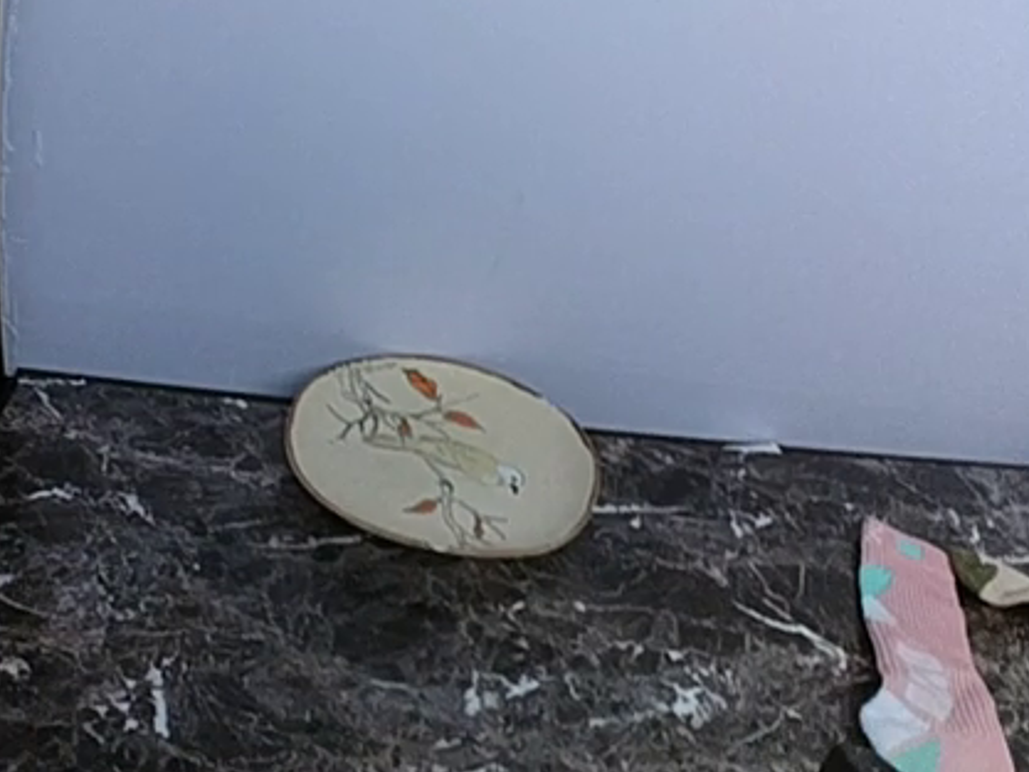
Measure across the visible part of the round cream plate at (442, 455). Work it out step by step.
True size ≈ 19.1 cm
Edges: (288, 417), (592, 493)
Size in pixels = √((592 - 288)² + (493 - 417)²) = 313 px
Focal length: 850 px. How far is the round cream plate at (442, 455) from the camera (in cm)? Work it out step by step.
Distance from the camera = focal length · true size / size in pixels = 850 · 19.1 / 313 = 51.9 cm
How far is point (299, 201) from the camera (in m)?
0.520
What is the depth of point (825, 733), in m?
0.404
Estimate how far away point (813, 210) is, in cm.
57.3
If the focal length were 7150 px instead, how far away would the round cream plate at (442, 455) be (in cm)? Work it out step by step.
Distance from the camera = focal length · true size / size in pixels = 7150 · 19.1 / 313 = 436.3 cm
